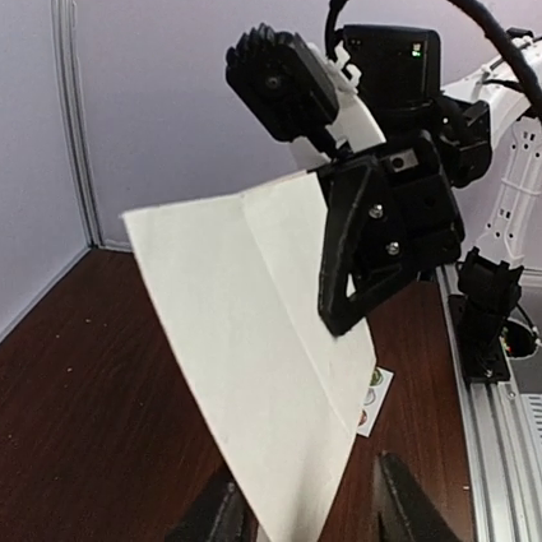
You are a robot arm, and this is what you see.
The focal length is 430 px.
Operator: Tell me whether the jaws would still fall short of the larger white sheet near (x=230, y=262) once pushed 5 centimetres along their axis. True or false?
Robot: false
Operator: Should you shift left or right to be lined up with the larger white sheet?
Robot: left
Operator: What is the vertical displacement of the larger white sheet from the gripper axis in the gripper's own frame? Roughly is fine. Write numbers in words.
Robot: four centimetres up
